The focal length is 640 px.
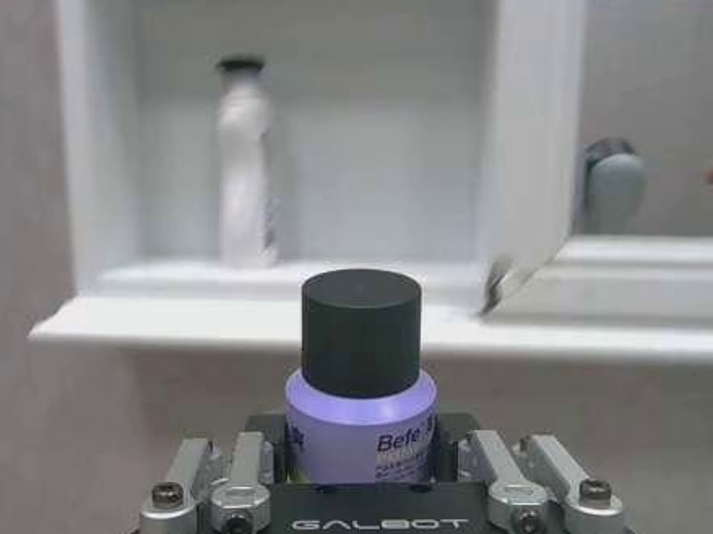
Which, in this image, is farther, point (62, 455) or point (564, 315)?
point (62, 455)

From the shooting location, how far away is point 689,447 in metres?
0.526

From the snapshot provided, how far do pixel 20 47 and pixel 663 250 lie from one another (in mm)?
507

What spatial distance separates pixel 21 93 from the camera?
513 millimetres

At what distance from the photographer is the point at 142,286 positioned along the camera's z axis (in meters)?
0.434

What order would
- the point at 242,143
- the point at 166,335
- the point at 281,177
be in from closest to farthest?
the point at 166,335 < the point at 242,143 < the point at 281,177

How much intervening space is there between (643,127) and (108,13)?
387mm

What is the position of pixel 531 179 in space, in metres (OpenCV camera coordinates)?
(0.107, -0.054, 0.395)

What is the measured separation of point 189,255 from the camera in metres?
0.518

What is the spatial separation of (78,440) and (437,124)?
1.366 ft

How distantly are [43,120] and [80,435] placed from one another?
0.910ft

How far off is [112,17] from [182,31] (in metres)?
0.059

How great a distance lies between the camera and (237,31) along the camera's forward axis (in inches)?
19.40

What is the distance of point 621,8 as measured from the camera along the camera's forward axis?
1.468 feet

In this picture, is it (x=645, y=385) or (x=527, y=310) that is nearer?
(x=527, y=310)

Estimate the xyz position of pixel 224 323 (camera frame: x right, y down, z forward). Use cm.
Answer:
(-8.3, 3.6, 39.8)

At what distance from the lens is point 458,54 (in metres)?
0.483

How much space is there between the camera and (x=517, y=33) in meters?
0.392

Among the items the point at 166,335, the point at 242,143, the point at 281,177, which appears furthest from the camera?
the point at 281,177

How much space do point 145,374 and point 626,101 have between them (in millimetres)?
437

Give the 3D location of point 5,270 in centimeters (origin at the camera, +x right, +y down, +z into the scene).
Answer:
(-30.6, 0.3, 53.7)

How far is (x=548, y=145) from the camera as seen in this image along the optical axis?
0.394m

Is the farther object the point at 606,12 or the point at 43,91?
the point at 43,91
